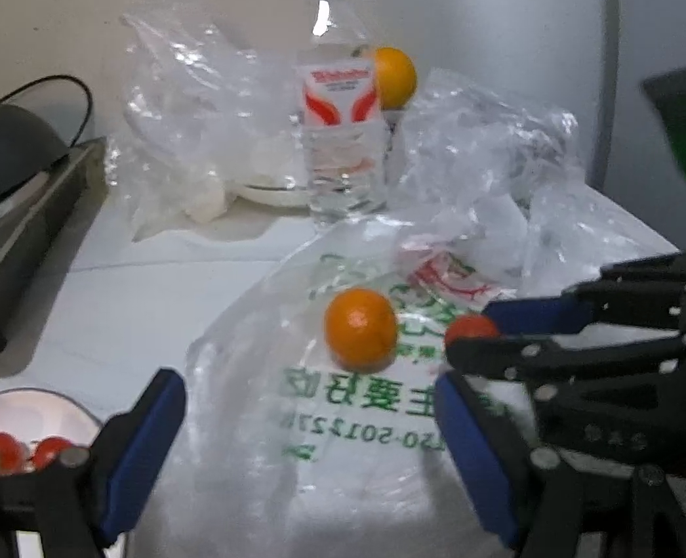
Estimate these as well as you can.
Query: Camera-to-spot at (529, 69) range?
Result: 62.9 centimeters
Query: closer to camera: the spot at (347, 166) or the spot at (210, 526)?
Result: the spot at (210, 526)
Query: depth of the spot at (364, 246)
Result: 25.6 centimeters
